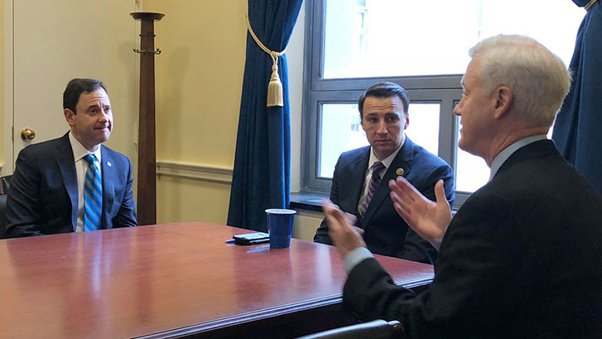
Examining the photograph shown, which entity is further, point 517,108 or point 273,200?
point 273,200

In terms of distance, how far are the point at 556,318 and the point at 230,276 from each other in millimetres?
825

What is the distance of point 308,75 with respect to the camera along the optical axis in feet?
12.4

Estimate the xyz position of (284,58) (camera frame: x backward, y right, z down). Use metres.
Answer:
(-3.53, -0.09, -0.60)

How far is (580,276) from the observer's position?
115 cm

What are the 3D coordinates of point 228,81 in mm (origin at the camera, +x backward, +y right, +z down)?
(-4013, -445, -542)

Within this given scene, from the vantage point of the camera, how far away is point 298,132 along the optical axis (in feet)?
12.5

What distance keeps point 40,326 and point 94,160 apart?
1.66 metres

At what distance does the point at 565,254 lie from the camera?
1142mm

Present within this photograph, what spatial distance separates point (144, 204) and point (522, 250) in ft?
10.7

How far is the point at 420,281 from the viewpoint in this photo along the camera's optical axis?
5.60 ft

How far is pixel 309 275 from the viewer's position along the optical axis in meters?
1.72

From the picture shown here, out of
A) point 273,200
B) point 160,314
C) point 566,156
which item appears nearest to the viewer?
point 160,314

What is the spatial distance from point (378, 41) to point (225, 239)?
174 cm

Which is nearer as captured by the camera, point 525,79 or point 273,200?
point 525,79

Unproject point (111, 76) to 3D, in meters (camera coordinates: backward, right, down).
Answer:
(-4.45, -1.30, -0.63)

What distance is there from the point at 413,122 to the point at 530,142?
79.3 inches

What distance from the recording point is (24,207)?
103 inches

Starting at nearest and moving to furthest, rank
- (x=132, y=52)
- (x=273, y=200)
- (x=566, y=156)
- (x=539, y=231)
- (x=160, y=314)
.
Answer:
(x=539, y=231), (x=160, y=314), (x=566, y=156), (x=273, y=200), (x=132, y=52)

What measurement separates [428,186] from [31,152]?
1661 millimetres

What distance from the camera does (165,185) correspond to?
4.52 m

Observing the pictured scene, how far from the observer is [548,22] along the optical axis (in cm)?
281

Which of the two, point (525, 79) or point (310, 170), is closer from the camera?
point (525, 79)
